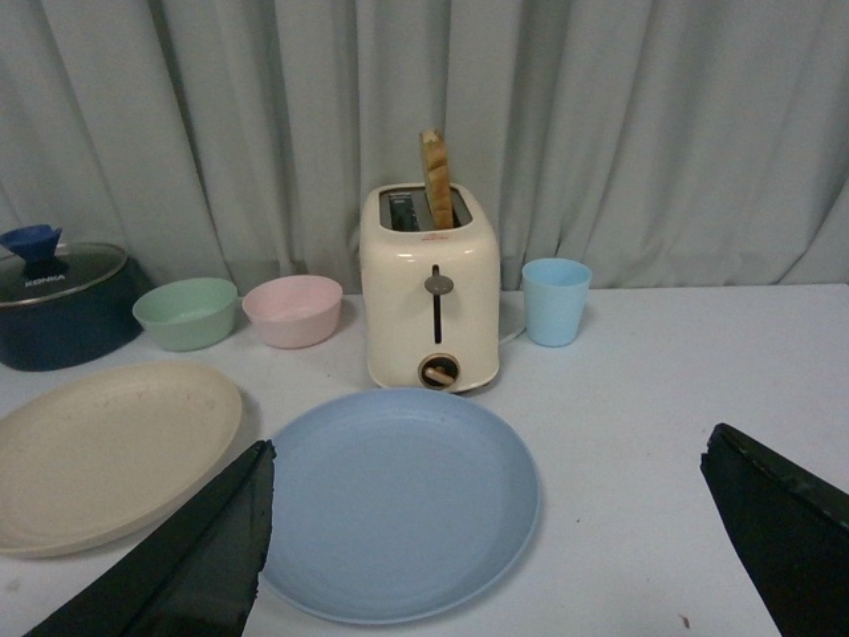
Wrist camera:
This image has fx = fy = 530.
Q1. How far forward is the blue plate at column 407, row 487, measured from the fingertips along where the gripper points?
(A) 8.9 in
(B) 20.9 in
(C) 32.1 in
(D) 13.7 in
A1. A

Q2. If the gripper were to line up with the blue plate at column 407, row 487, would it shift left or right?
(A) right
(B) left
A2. B

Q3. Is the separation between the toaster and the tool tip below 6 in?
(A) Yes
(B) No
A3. B

